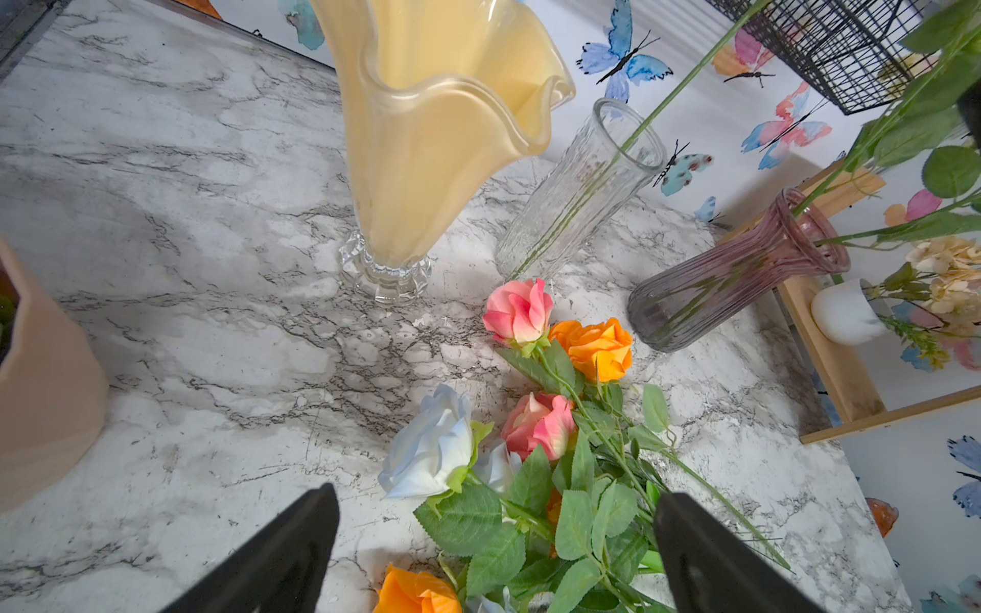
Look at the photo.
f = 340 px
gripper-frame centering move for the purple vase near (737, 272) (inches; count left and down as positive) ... [-10.3, 1.7]
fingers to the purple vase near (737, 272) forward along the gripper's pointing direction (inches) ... 11.3
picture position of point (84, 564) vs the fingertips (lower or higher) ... lower
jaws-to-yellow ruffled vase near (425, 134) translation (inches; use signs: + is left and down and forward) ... [1.3, -3.4, 4.9]
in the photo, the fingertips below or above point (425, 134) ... below
